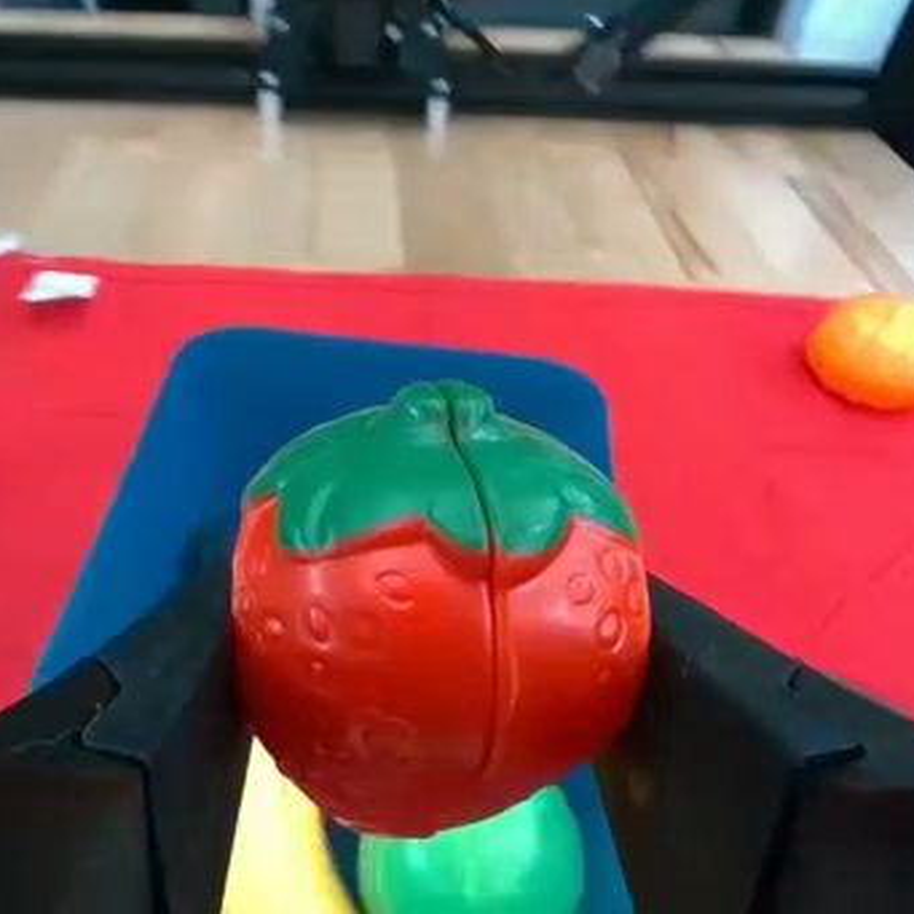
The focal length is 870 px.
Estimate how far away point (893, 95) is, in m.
0.564
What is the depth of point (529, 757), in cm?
7.7
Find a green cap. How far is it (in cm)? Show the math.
Location: (481, 861)
Endpoints: (360, 849), (580, 849)
Apparent span = 580 − 360 = 220 px
Real span ≈ 4.5 cm
Depth = focal length × real span ÷ apparent span = 870 × 4.5 ÷ 220 = 17.8 cm
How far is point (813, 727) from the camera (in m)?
0.063
